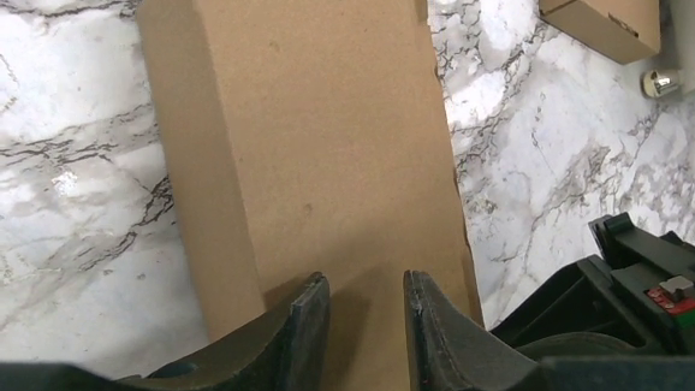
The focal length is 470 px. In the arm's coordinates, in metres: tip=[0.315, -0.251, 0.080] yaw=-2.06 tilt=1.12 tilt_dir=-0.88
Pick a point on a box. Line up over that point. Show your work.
Box: at (295, 84)
Going straight down, the gripper lands at: (348, 281)
Gap right in the picture ≈ -0.023 m
Gap up in the picture ≈ 0.060 m
Picture right, in the arm's axes = (cos(yaw), sin(yaw)) = (cos(-2.06), sin(-2.06)) = (-0.470, -0.883)
Picture up, in the arm's axes = (-sin(yaw), cos(yaw)) = (0.883, -0.470)
Move = gap right × picture right + gap up × picture up = -0.023 × (-0.470, -0.883) + 0.060 × (0.883, -0.470) = (0.064, -0.008) m
New position = tip + move = (0.315, -0.251) + (0.064, -0.008) = (0.379, -0.259) m
Distance to move = √(0.064² + (-0.008)²) = 0.064 m
Lined up already (within 0.02 m)? 0.064 ≥ 0.02, so no
